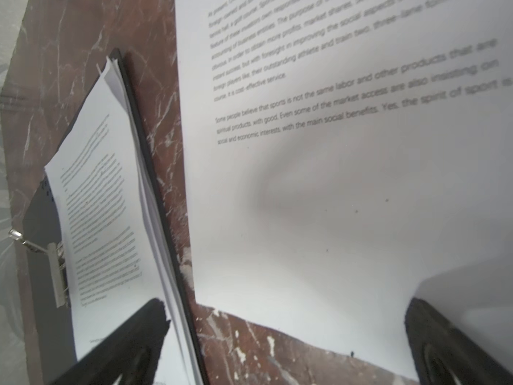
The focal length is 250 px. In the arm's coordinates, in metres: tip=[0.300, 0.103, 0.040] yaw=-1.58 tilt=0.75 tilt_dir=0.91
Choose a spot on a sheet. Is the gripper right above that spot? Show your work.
Sheet: pixel (409, 93)
Going straight down, the gripper lands at: (316, 281)
Gap right in the picture: about 0.038 m
Gap up in the picture: about 0.077 m
Picture right, in the arm's axes = (cos(yaw), sin(yaw)) = (cos(-1.58), sin(-1.58)) = (-0.009, -1.000)
Picture up, in the arm's axes = (-sin(yaw), cos(yaw)) = (1.000, -0.009)
Move = gap right * picture right + gap up * picture up = 0.038 * (-0.009, -1.000) + 0.077 * (1.000, -0.009) = (0.077, -0.039) m
New position = tip + move = (0.300, 0.103) + (0.077, -0.039) = (0.377, 0.064) m
Length of the move = sqrt(0.077^2 + (-0.039)^2) = 0.086 m
Lined up (within 0.02 m)? 0.086 >= 0.02, so no
